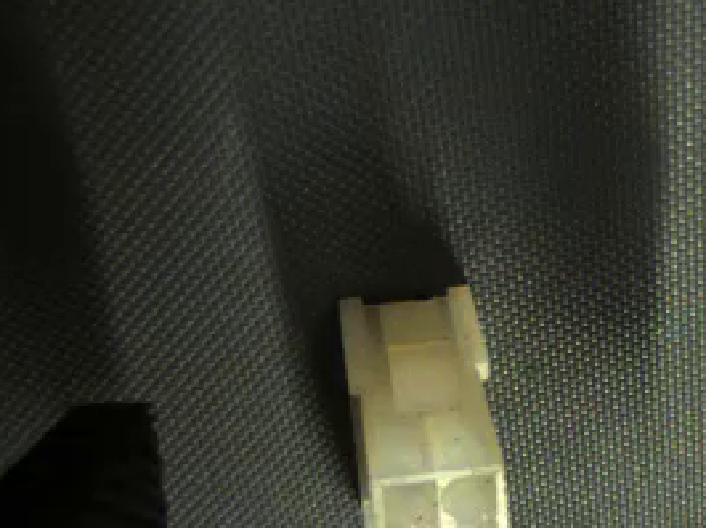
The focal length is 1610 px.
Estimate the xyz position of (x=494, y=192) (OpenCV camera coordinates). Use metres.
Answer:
(0.012, -0.006, 0.133)

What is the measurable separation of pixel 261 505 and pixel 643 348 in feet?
0.122

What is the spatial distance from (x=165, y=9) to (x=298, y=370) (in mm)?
34

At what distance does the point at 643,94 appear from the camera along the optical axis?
0.130 meters

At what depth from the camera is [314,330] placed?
13.8 cm

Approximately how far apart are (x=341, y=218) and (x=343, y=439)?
2.2cm

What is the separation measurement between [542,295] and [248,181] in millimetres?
27

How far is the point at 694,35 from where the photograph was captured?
128 mm

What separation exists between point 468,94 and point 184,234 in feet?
0.085

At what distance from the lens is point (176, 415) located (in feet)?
0.461

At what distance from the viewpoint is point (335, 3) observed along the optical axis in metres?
0.124

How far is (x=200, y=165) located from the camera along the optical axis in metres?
0.129

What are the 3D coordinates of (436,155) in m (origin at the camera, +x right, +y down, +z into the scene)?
(0.007, -0.009, 0.131)

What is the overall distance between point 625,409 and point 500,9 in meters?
0.040

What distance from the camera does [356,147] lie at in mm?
130

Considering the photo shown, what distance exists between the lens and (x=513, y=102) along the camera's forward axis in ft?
0.424

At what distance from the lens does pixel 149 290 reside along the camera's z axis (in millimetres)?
135

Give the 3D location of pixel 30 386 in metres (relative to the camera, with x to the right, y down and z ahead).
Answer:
(-0.027, 0.010, 0.137)
